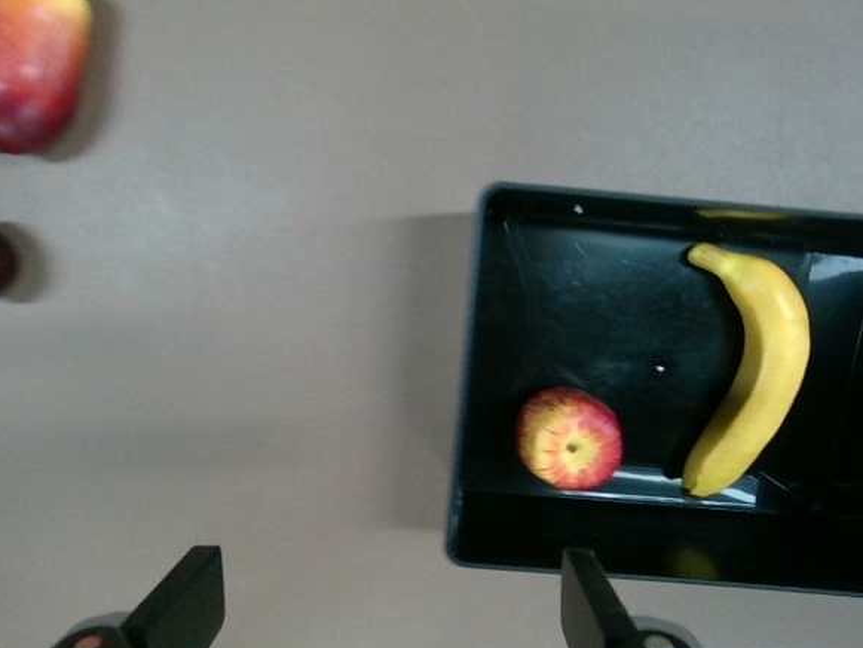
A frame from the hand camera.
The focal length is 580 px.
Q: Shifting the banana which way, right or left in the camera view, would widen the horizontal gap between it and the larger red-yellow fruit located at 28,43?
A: right
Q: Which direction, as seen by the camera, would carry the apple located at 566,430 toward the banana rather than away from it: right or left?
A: right
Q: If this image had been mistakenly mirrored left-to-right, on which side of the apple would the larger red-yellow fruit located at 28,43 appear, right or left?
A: right
